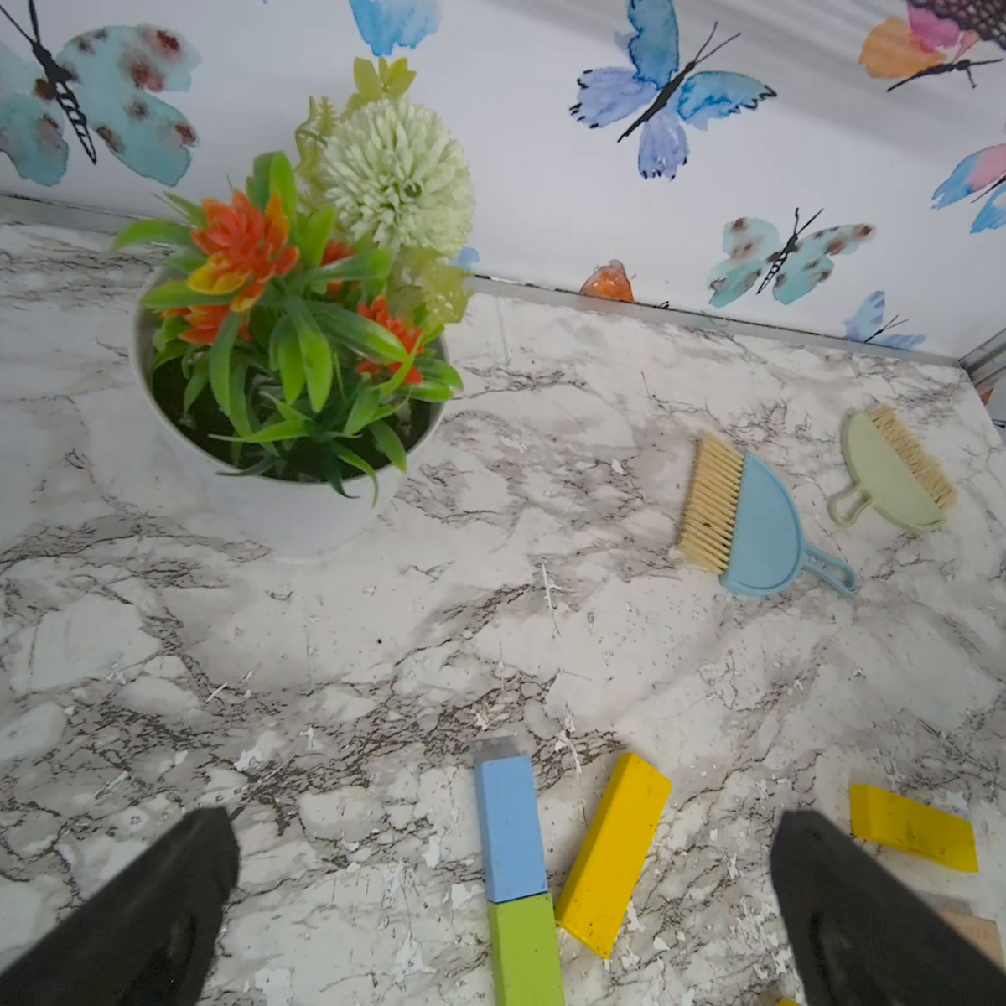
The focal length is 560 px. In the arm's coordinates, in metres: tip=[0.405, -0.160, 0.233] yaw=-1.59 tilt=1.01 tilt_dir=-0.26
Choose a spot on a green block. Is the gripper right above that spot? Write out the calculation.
Green block: pixel (527, 976)
Where the gripper would land: (345, 837)
Offset right in the image ≈ 0.089 m
Offset up in the image ≈ -0.055 m
Image right, in the arm's axes = (cos(yaw), sin(yaw)) = (cos(-1.59), sin(-1.59)) = (-0.019, -1.000)
Image up, in the arm's axes = (-sin(yaw), cos(yaw)) = (1.000, -0.019)
Move = offset right · image right + offset up · image up = 0.089 · (-0.019, -1.000) + (-0.055) · (1.000, -0.019) = (-0.057, -0.088) m
Target = tip + move = (0.405, -0.160) + (-0.057, -0.088) = (0.348, -0.248) m
Length of the move = √((-0.057)² + (-0.088)²) = 0.105 m
Lined up (within 0.02 m)? 0.105 ≥ 0.02, so no
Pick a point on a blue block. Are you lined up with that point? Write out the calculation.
Blue block: pixel (505, 780)
Where the gripper would land: (345, 837)
Offset right in the image ≈ 0.078 m
Offset up in the image ≈ 0.023 m
Image right, in the arm's axes = (cos(yaw), sin(yaw)) = (cos(-1.59), sin(-1.59)) = (-0.019, -1.000)
Image up, in the arm's axes = (-sin(yaw), cos(yaw)) = (1.000, -0.019)
Move = offset right · image right + offset up · image up = 0.078 · (-0.019, -1.000) + 0.023 · (1.000, -0.019) = (0.022, -0.078) m
Target = tip + move = (0.405, -0.160) + (0.022, -0.078) = (0.427, -0.238) m
Length of the move = √(0.022² + (-0.078)²) = 0.081 m
Lined up (within 0.02 m)? 0.081 ≥ 0.02, so no
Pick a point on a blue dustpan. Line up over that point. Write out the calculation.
Blue dustpan: pixel (773, 550)
Where the gripper would land: (345, 837)
Offset right in the image ≈ 0.303 m
Offset up in the image ≈ 0.183 m
Image right, in the arm's axes = (cos(yaw), sin(yaw)) = (cos(-1.59), sin(-1.59)) = (-0.019, -1.000)
Image up, in the arm's axes = (-sin(yaw), cos(yaw)) = (1.000, -0.019)
Move = offset right · image right + offset up · image up = 0.303 · (-0.019, -1.000) + 0.183 · (1.000, -0.019) = (0.177, -0.306) m
Target = tip + move = (0.405, -0.160) + (0.177, -0.306) = (0.582, -0.466) m
Length of the move = √(0.177² + (-0.306)²) = 0.354 m
Already lined up (within 0.02 m)? 0.354 ≥ 0.02, so no
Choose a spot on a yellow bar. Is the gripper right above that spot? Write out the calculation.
Yellow bar: pixel (611, 861)
Where the gripper would land: (345, 837)
Offset right in the image ≈ 0.136 m
Offset up in the image ≈ -0.011 m
Image right, in the arm's axes = (cos(yaw), sin(yaw)) = (cos(-1.59), sin(-1.59)) = (-0.019, -1.000)
Image up, in the arm's axes = (-sin(yaw), cos(yaw)) = (1.000, -0.019)
Move = offset right · image right + offset up · image up = 0.136 · (-0.019, -1.000) + (-0.011) · (1.000, -0.019) = (-0.014, -0.136) m
Target = tip + move = (0.405, -0.160) + (-0.014, -0.136) = (0.391, -0.296) m
Length of the move = √((-0.014)² + (-0.136)²) = 0.137 m
Lined up (within 0.02 m)? 0.137 ≥ 0.02, so no
